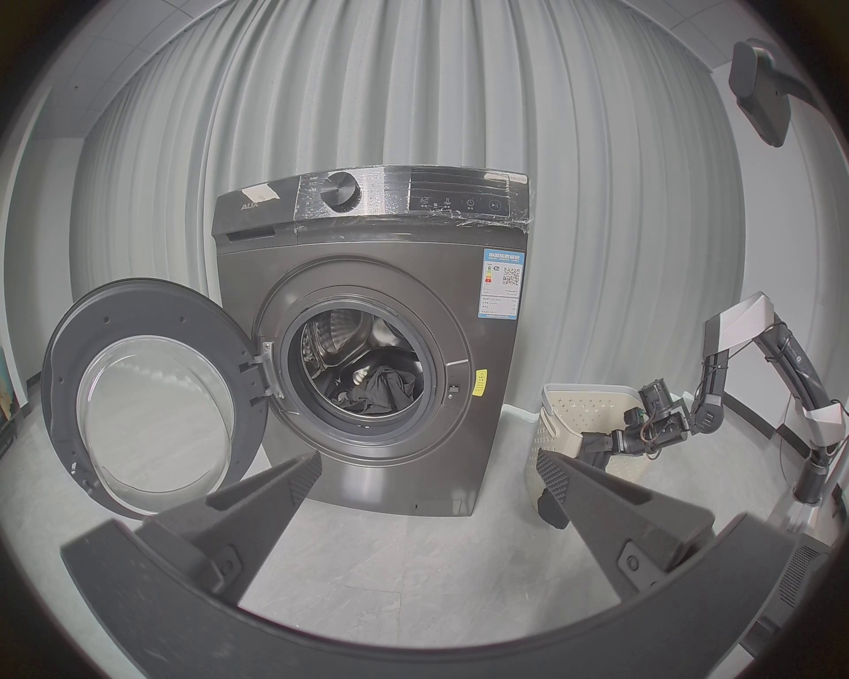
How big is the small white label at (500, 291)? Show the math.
Physical size ≈ 11.1 cm
Edge pixels: (497, 318), (505, 250)
Apparent size = √((505 - 497)² + (318 - 250)²) = 68 px
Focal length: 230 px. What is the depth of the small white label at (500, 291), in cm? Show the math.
Distance from the camera = focal length × physical size / apparent size = 230 × 11.1 / 68 = 37.5 cm
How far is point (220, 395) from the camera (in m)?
0.341
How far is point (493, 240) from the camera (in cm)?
33.2
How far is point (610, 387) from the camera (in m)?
0.664
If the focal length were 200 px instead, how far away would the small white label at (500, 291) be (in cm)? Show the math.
Distance from the camera = focal length × physical size / apparent size = 200 × 11.1 / 68 = 32.6 cm
